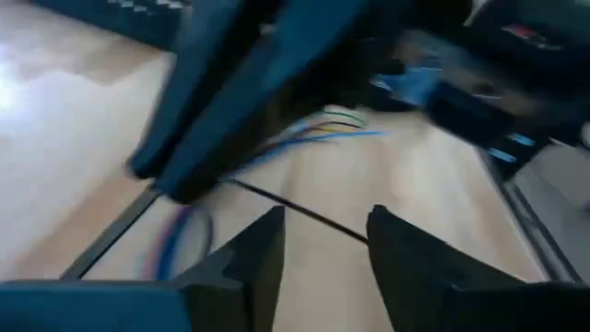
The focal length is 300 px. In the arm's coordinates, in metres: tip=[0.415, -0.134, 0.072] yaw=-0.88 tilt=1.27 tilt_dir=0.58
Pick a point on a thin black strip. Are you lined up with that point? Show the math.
Thin black strip: at (112, 234)
Going straight down, the gripper lands at: (265, 317)
Gap right in the picture ~ -0.089 m
Gap up in the picture ~ 0.030 m
Picture right, in the arm's axes = (cos(yaw), sin(yaw)) = (cos(-0.88), sin(-0.88)) = (0.637, -0.771)
Picture up, in the arm's axes = (-sin(yaw), cos(yaw)) = (0.771, 0.637)
Move = gap right * picture right + gap up * picture up = -0.089 * (0.637, -0.771) + 0.030 * (0.771, 0.637) = (-0.034, 0.088) m
New position = tip + move = (0.415, -0.134) + (-0.034, 0.088) = (0.381, -0.046) m
Distance to move = sqrt((-0.034)**2 + 0.088**2) = 0.094 m
Lined up (within 0.02 m)? 0.094 >= 0.02, so no
